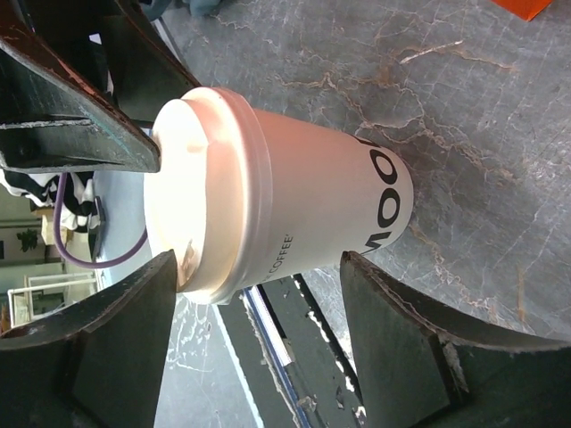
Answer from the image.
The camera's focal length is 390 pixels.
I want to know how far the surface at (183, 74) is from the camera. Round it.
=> The surface at (183, 74) sits about 21 cm away.
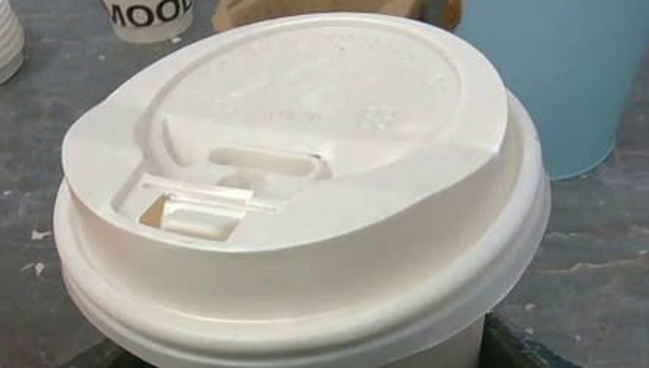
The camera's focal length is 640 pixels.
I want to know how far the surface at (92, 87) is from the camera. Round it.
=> The surface at (92, 87) sits about 45 cm away.
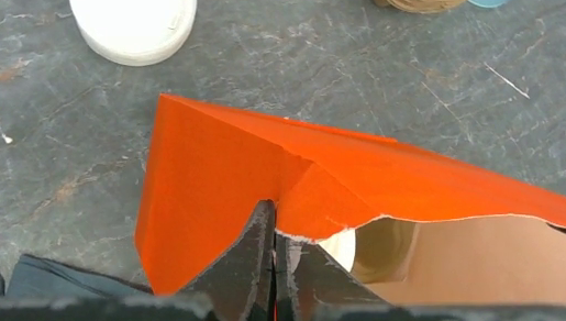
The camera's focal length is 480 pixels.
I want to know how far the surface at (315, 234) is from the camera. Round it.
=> The surface at (315, 234) sits about 12 cm away.
